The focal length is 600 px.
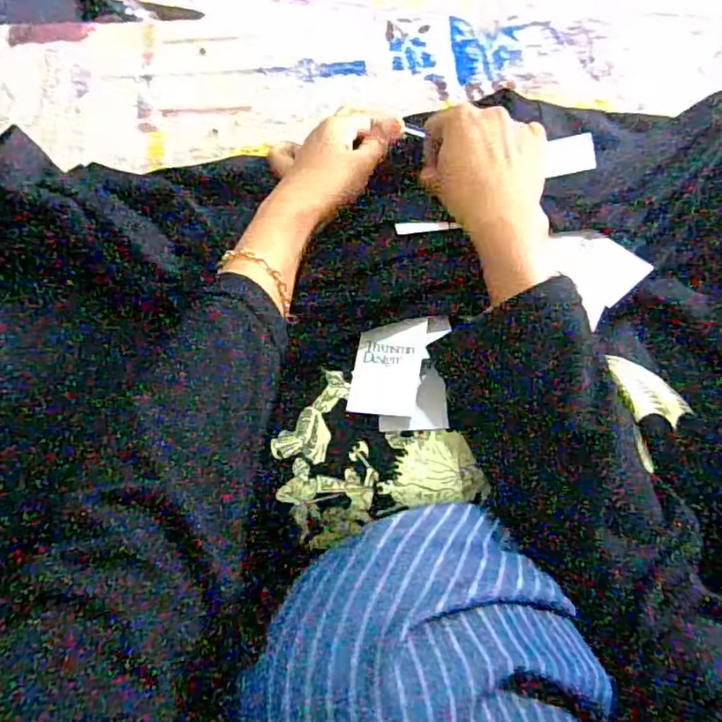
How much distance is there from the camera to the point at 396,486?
1.246 ft

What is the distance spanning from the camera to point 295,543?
36.4 centimetres

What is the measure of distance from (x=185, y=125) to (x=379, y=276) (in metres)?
0.24

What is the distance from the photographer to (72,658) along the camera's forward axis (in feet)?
0.91

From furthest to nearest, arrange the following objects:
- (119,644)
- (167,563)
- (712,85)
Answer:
1. (712,85)
2. (167,563)
3. (119,644)

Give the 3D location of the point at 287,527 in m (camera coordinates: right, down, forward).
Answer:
(-0.045, 0.103, 0.373)

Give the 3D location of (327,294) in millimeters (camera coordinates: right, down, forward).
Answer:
(-22, -45, 408)

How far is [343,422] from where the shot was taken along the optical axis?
0.39m

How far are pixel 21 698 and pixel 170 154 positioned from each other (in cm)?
39.7

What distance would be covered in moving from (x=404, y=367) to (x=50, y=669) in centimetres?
24.2

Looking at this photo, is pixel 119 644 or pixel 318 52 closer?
pixel 119 644

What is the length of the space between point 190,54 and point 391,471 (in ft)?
1.36

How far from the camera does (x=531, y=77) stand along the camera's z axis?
1.684 ft

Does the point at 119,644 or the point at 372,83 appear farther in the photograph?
the point at 372,83

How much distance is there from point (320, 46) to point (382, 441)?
0.37 metres

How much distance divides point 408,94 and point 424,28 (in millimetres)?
77

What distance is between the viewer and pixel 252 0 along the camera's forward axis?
122.7 centimetres

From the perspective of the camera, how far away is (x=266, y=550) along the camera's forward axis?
1.173 ft

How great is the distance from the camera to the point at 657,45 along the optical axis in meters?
0.51

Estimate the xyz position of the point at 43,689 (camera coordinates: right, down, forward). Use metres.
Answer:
(-0.136, 0.141, 0.263)

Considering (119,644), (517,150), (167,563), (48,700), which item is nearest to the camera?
(48,700)

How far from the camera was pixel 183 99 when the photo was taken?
52.6 cm

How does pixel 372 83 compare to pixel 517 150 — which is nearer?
pixel 517 150
